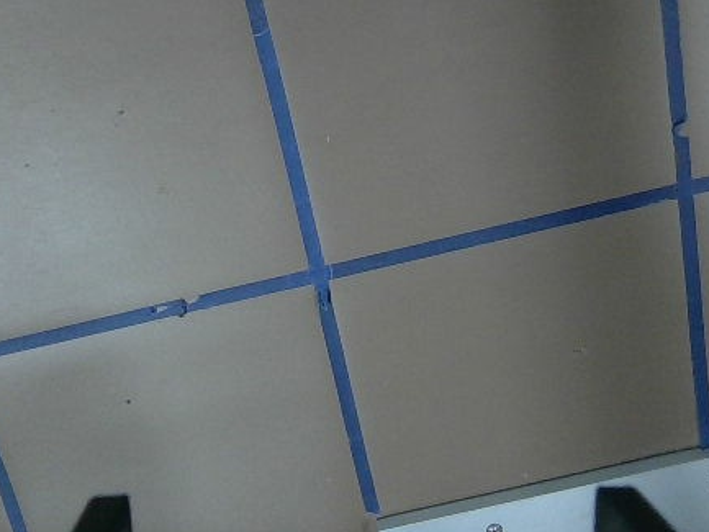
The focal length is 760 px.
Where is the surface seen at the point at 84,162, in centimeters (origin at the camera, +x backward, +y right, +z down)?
(-45.5, -16.5, -6.3)

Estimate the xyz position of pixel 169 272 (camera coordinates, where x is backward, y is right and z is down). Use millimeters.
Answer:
(-483, -119, 4)

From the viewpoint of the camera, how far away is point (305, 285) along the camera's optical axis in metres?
0.495

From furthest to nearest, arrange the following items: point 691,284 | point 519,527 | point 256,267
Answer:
point 519,527
point 691,284
point 256,267

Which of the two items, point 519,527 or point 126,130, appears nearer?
point 126,130

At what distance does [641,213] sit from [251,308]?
258mm

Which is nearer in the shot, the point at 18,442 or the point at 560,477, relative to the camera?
the point at 18,442

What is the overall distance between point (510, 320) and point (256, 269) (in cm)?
17.2

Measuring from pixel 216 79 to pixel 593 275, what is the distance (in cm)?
27.3

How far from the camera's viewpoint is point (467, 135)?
0.473m

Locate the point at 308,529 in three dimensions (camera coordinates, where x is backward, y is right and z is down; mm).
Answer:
(-556, -33, 190)

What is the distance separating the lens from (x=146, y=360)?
50.1cm

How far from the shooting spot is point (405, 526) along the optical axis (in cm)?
54.9

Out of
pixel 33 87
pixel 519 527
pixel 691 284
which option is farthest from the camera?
pixel 519 527

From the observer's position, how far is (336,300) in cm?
50.0

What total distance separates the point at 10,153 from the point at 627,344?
41.9cm

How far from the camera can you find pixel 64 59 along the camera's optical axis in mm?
434

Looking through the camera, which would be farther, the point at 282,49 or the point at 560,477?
the point at 560,477

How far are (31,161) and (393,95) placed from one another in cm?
22.4

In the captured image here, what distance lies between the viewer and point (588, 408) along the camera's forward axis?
0.544m

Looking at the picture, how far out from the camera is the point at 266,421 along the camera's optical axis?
524mm

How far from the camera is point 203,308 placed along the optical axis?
0.493 m

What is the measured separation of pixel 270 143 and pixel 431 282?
138 mm
